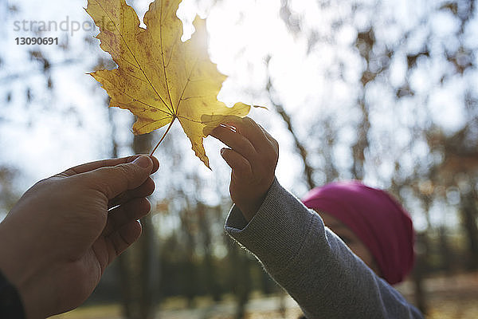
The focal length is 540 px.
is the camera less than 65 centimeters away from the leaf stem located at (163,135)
Yes
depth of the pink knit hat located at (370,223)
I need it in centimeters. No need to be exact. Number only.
77
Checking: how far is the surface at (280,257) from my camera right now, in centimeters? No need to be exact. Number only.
50
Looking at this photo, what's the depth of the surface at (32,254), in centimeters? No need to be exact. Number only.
34
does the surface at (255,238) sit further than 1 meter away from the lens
No
